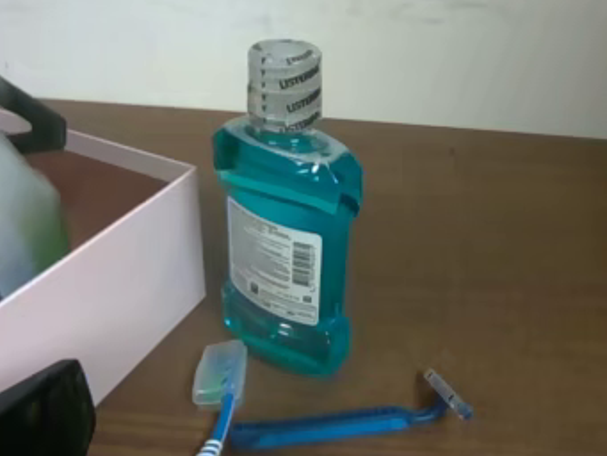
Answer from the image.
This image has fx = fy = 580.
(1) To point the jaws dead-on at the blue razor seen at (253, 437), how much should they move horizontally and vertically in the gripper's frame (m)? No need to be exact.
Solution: 0.05 m left / 0.15 m down
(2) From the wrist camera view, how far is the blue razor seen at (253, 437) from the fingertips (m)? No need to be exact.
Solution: Roughly 0.20 m
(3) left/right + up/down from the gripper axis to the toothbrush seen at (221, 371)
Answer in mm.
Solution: 78 mm left / 145 mm down
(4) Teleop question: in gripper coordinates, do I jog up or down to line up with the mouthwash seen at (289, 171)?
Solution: Down
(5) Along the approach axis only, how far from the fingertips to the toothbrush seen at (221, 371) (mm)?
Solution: Roughly 160 mm
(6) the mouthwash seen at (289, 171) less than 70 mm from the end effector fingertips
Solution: Nope
